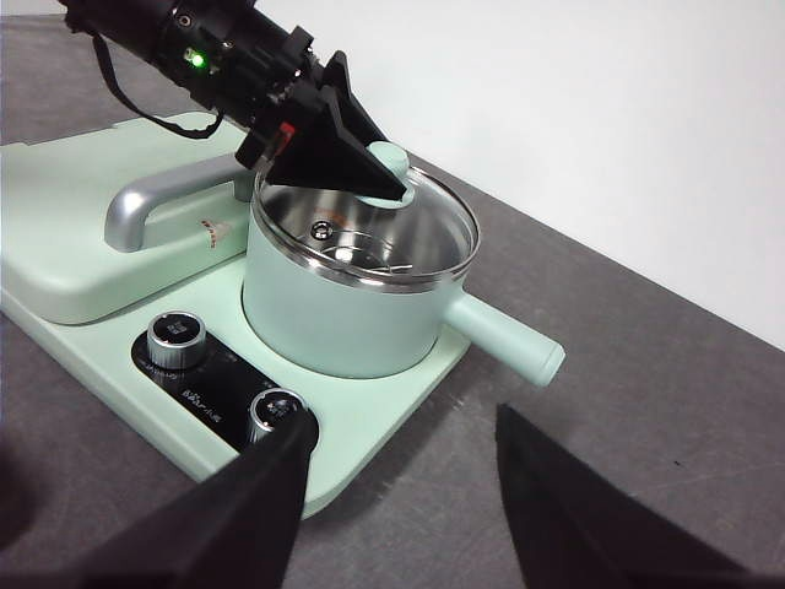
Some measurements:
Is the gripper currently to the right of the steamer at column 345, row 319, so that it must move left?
yes
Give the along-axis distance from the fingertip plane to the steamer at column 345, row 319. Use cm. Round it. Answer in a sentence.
The along-axis distance from the fingertips to the steamer at column 345, row 319 works out to 21 centimetres.
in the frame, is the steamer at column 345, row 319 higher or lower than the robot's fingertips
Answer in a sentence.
The steamer at column 345, row 319 is higher in the frame.
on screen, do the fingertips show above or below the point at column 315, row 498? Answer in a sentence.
The fingertips appear above the point at column 315, row 498 in the photo.
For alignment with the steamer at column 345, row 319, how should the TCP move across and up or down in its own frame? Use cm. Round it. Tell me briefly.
Shift 4 centimetres to the left and 7 centimetres down.
